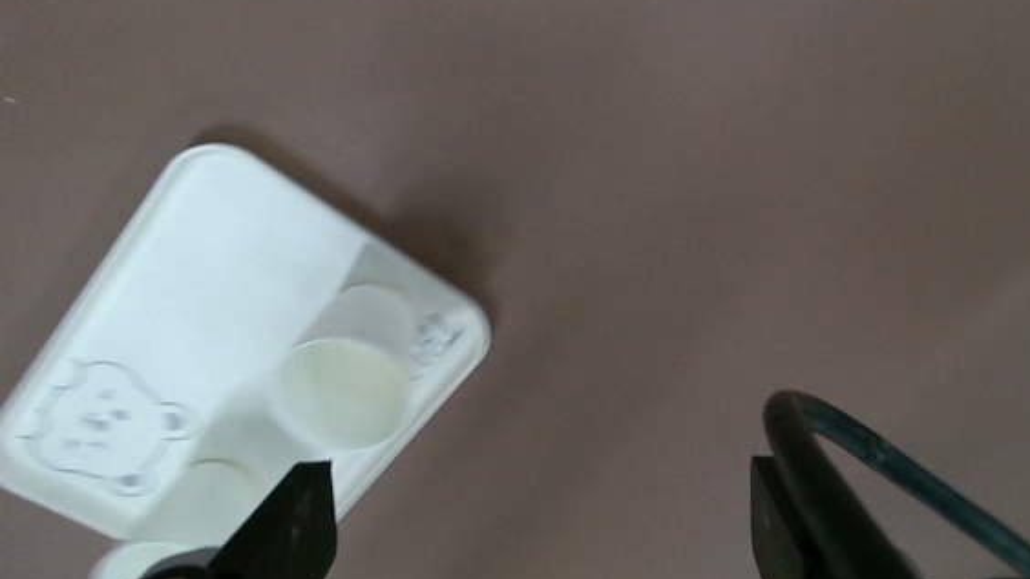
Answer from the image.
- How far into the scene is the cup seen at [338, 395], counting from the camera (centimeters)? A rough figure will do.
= 38
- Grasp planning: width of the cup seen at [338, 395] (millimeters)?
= 71
